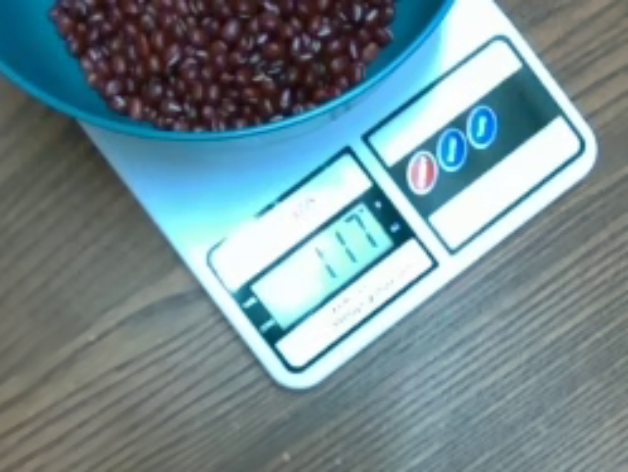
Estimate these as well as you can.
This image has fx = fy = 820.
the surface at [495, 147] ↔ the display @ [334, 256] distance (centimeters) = 7
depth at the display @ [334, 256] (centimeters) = 30
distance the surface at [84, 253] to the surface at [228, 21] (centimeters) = 11
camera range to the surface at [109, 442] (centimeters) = 31
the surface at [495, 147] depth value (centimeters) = 31
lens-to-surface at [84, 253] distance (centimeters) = 32
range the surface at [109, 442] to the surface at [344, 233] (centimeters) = 12
